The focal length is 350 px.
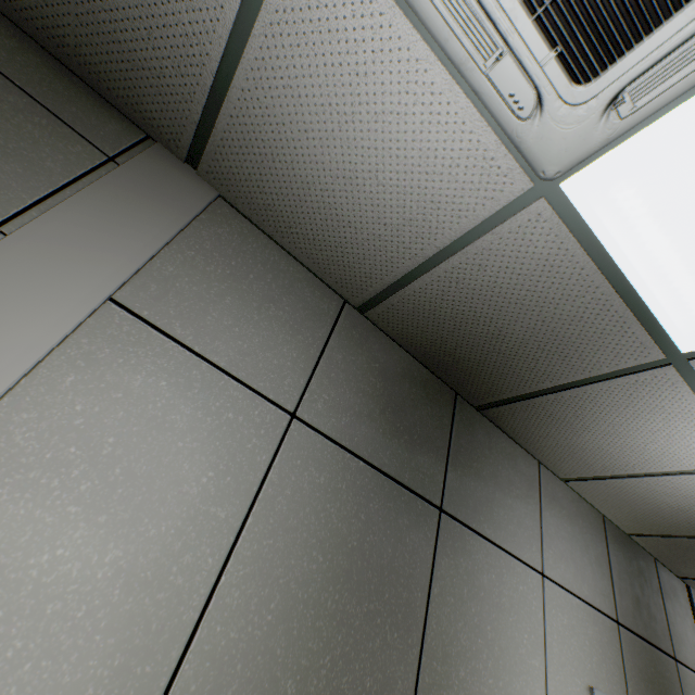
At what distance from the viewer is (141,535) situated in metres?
0.99

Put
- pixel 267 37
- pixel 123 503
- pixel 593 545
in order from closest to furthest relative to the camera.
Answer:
pixel 123 503 < pixel 267 37 < pixel 593 545

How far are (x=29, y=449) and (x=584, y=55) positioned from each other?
5.64ft

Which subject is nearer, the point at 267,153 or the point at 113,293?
the point at 113,293

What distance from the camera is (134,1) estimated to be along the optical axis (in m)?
1.09

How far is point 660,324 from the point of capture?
137cm

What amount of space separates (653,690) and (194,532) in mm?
3301

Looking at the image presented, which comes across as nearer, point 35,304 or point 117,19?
point 35,304

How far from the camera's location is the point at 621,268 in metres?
1.25

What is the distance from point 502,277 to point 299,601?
1.42m

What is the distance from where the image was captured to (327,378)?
1586 millimetres

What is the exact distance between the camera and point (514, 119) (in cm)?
99

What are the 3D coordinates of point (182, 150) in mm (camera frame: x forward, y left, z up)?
(1437, 680, 815)

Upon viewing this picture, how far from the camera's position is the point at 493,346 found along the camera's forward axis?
5.70 feet

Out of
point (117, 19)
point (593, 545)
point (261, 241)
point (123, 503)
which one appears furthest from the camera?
point (593, 545)

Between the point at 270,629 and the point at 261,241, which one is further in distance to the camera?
the point at 261,241

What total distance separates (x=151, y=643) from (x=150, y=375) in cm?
74

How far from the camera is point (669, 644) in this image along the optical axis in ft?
8.83

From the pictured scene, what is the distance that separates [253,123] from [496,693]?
2.58 metres

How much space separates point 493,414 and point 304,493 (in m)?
1.37

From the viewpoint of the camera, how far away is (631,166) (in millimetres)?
1023

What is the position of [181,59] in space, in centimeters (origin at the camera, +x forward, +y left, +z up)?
(118, 56, 98)

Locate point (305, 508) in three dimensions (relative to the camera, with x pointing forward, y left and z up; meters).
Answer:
(1.31, 0.16, -0.61)
